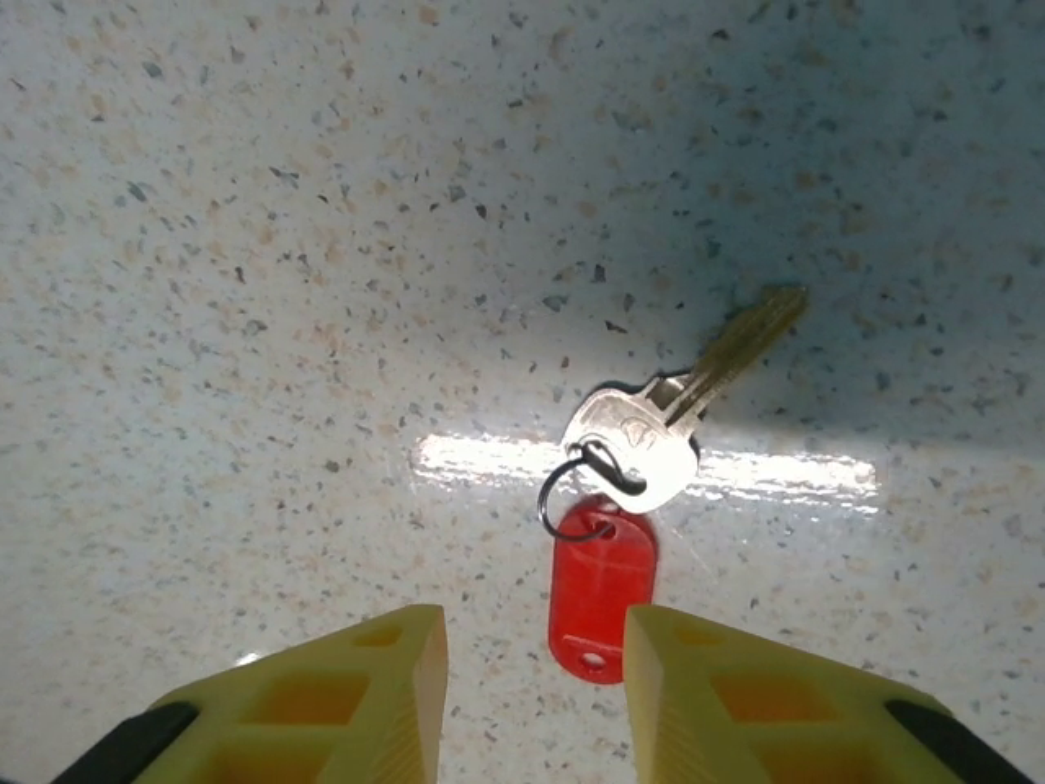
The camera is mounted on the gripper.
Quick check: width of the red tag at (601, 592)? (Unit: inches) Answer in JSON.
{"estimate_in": 0.9}
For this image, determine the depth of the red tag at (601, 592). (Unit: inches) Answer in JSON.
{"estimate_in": 5.4}
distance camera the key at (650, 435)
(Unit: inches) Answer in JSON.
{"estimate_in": 4.8}
